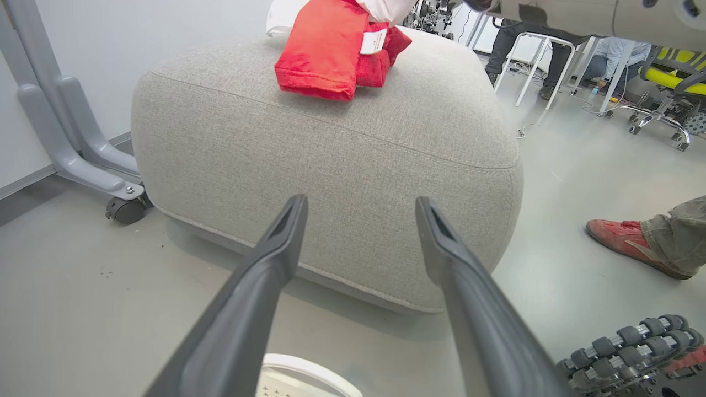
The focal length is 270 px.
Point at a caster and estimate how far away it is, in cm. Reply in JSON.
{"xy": [127, 211], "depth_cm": 52.9}
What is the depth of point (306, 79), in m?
0.29
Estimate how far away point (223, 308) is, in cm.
6.3
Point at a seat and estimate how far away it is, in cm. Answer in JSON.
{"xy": [331, 160], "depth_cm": 30.1}
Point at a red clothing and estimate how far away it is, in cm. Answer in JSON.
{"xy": [323, 49], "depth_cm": 29.8}
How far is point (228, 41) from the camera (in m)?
0.42
